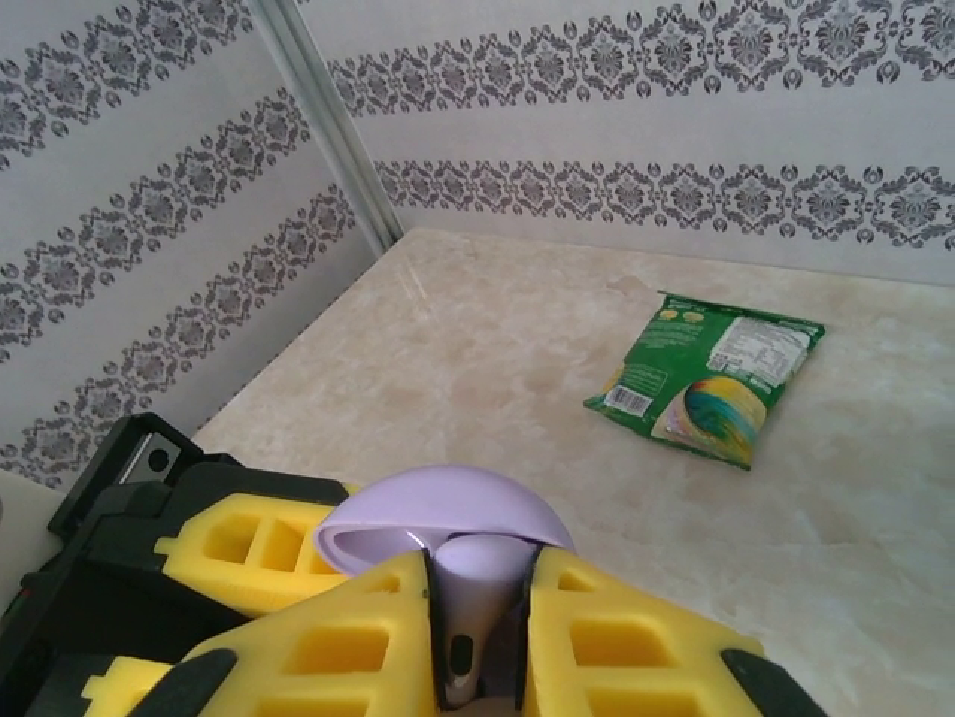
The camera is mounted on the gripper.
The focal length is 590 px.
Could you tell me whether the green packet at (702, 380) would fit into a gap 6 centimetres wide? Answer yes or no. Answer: No
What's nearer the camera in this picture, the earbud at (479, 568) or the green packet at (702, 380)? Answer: earbud
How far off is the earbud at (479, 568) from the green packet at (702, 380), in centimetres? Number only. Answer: 40.5
